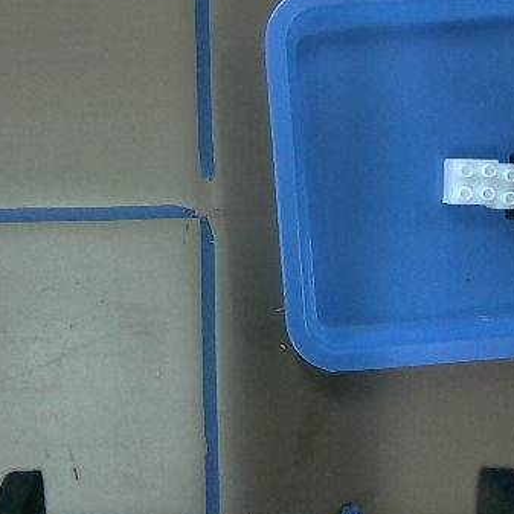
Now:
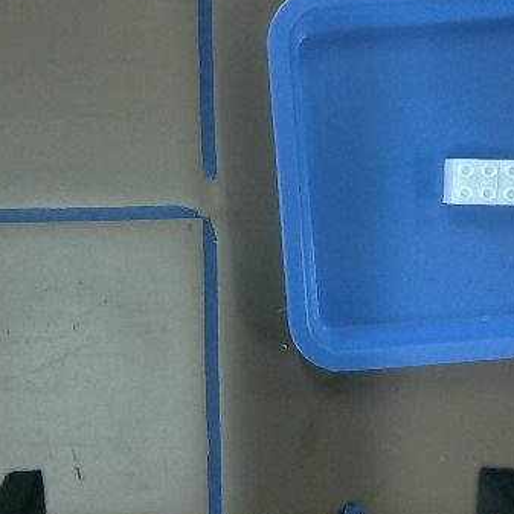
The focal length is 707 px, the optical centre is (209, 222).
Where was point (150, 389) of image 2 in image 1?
[147, 390]
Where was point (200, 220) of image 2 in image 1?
[197, 220]
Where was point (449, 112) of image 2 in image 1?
[447, 111]
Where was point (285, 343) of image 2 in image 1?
[283, 344]
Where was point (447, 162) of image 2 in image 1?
[447, 162]
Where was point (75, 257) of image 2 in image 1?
[72, 256]
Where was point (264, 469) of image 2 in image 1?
[262, 469]
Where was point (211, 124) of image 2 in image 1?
[208, 123]
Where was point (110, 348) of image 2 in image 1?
[107, 348]
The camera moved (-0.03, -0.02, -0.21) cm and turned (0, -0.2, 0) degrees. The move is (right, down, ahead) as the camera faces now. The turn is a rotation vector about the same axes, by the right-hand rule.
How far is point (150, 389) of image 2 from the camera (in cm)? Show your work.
In image 1: (147, 390)
Lens distortion: small
Corrected for the turn = (147, 390) rotated by (0, 0.2, 0) degrees = (149, 390)
Disparity in x = 149 − 150 = -1 px, too small to triangulate
Depth by eye ≈ 52.8 cm
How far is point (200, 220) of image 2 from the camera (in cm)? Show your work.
In image 1: (197, 220)
Lens distortion: small
Corrected for the turn = (197, 220) rotated by (0, 0.2, 0) degrees = (199, 220)
Disparity in x = 199 − 200 = -1 px, too small to triangulate
Depth by eye ≈ 52.1 cm
